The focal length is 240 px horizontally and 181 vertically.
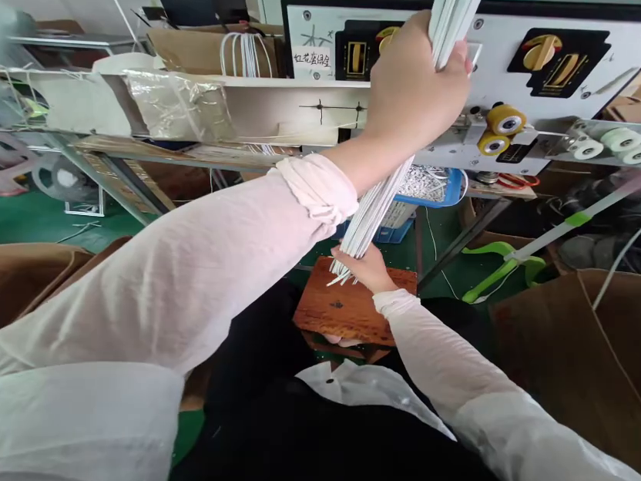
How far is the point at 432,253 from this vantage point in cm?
136.0

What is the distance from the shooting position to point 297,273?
2.044ft

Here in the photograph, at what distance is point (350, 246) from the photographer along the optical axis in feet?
1.28

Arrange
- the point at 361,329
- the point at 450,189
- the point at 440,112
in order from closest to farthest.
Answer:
the point at 440,112
the point at 450,189
the point at 361,329

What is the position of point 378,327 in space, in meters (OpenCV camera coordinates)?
(0.128, 0.250, 0.529)

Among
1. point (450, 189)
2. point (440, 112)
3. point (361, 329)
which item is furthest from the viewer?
point (361, 329)

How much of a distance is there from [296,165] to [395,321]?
34.8cm

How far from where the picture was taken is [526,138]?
289mm

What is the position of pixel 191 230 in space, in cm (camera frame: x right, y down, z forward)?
(-7.0, -0.8, 13.9)

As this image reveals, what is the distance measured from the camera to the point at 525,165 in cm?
38.7

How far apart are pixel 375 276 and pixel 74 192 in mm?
1923

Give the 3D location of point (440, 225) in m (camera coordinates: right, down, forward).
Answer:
(0.771, -0.125, 1.494)

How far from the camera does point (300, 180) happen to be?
14.4 centimetres

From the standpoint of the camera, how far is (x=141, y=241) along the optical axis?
0.14 m

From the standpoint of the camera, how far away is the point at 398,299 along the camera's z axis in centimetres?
36.5

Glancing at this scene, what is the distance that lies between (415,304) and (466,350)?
9.4 centimetres

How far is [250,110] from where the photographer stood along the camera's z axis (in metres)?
0.40

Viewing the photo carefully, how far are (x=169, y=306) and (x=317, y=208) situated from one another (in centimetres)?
10.5

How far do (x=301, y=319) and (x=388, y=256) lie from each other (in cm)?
111.3

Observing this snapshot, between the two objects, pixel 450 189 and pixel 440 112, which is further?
pixel 450 189

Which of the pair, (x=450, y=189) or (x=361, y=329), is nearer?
(x=450, y=189)

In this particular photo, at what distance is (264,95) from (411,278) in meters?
0.58
